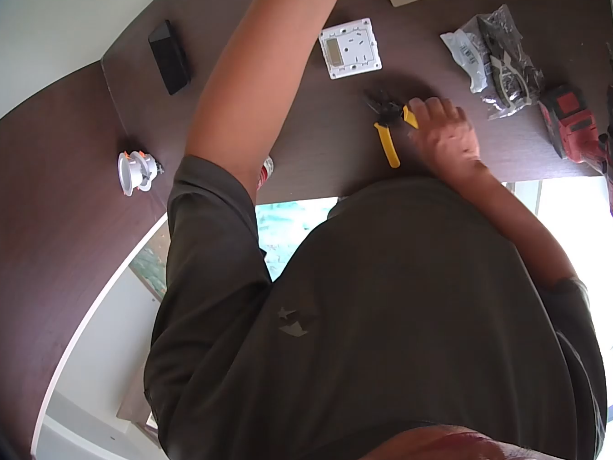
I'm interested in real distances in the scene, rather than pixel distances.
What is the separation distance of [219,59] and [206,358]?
233mm

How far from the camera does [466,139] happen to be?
0.321 metres

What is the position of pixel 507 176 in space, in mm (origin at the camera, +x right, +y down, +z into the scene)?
(359, -93, 401)

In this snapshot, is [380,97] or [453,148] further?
[380,97]

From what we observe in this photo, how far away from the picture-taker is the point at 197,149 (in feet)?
0.729

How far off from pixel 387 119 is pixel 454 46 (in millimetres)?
169

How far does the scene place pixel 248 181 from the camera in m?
0.251

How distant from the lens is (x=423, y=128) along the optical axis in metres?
0.341

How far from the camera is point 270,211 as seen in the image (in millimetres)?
1852

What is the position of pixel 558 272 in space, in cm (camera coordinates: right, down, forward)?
(30.4, 6.2, 23.6)

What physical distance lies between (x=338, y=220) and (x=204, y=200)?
18.2 cm

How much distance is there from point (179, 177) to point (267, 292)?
0.127 meters

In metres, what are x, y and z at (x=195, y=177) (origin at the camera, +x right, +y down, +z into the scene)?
(-0.099, -0.043, 0.229)

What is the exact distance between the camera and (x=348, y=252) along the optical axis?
278 millimetres

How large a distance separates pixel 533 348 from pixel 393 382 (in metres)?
0.124

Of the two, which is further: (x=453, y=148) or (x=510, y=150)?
(x=510, y=150)

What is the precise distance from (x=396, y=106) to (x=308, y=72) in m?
0.167

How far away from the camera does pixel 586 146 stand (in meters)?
0.226

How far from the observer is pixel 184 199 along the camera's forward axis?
0.738ft

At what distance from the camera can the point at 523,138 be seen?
13.74 inches
